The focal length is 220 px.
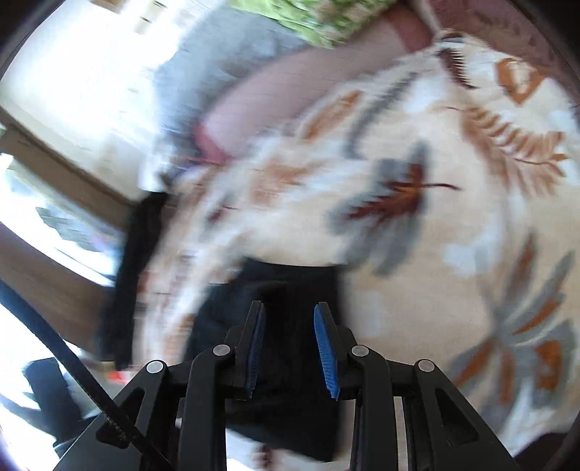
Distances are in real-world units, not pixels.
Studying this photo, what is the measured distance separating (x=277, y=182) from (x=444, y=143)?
279mm

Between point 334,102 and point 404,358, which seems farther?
point 334,102

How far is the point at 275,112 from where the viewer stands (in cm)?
53.2

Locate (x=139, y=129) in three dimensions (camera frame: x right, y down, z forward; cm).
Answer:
(-77.8, -63.2, 85.9)

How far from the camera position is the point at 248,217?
1.295ft

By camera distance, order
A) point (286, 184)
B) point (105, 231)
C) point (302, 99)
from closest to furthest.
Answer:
1. point (286, 184)
2. point (302, 99)
3. point (105, 231)

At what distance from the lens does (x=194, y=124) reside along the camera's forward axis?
60.8cm

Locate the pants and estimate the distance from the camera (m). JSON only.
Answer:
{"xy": [290, 290], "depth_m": 0.212}

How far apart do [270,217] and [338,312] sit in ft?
0.660

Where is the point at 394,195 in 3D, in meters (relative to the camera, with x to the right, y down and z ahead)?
(0.114, -0.057, 0.210)

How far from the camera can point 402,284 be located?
0.165 m

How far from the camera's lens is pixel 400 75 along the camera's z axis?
0.288 metres

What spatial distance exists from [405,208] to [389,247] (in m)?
0.044

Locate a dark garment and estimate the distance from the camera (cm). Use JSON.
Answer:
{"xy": [133, 272], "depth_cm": 64.0}

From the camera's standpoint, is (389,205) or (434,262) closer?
(434,262)

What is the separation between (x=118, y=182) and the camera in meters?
1.125

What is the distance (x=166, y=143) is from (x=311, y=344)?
0.888m

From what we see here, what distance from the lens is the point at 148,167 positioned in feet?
2.686

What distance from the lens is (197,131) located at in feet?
2.077
